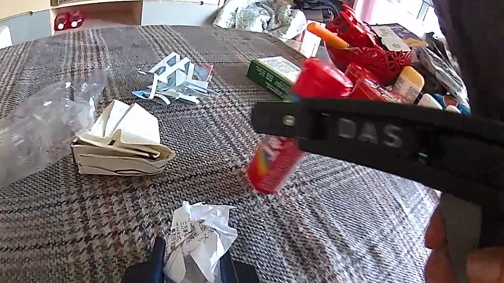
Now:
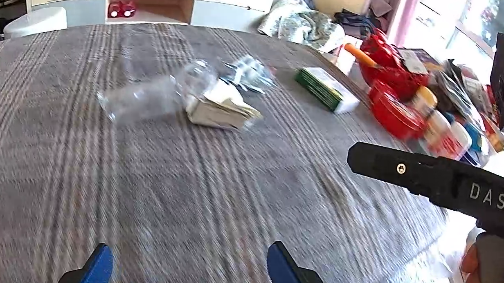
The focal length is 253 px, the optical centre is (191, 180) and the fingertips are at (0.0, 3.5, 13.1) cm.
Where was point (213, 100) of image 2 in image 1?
[90, 142]
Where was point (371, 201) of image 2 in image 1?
[364, 244]
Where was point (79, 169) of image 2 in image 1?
out of view
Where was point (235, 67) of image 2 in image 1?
[152, 73]
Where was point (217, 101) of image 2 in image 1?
[101, 140]
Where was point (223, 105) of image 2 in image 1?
[108, 147]
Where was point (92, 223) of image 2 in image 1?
out of view
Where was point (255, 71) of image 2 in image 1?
[183, 73]
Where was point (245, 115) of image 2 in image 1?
[146, 157]
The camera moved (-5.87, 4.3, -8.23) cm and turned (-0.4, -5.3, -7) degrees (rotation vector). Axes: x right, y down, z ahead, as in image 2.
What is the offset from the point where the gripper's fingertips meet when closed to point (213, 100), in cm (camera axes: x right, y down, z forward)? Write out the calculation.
Match in image 1: (90, 142)
Lens distortion: small
With the camera's turn undone = (90, 142) rotated by (0.4, 5.3, 7) degrees = (121, 131)
Shift in x = 121 - 213 = -92 px
Pixels from centre = 121 - 191 = -70 px
Depth = (focal length · move right - pixels from centre · move ahead) / shift = (253 · (-5.87) - (-70) · (-8.23)) / (-92) = (-1485.11 - 576.1) / (-92) = -2061.21 / (-92) = 22.4 cm
Right of the camera ≈ 2.0 cm
Down from the camera ≈ -7.4 cm
From the fingertips = (right, down, depth) - fingertips = (2.0, -7.4, 22.4) - (0.0, 3.5, 13.1) = (2.0, -10.9, 9.3) cm
Between the fingers? no
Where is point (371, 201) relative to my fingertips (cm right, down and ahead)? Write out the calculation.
Match in image 1: (364, 244)
Lens distortion: too large to triangulate
Depth ≈ 22.6 cm
Right of the camera ≈ 19.9 cm
Down from the camera ≈ 2.2 cm
From the fingertips = (right, down, depth) - fingertips = (19.9, 2.2, 22.6) - (0.0, 3.5, 13.1) = (19.9, -1.3, 9.5) cm
Between the fingers? no
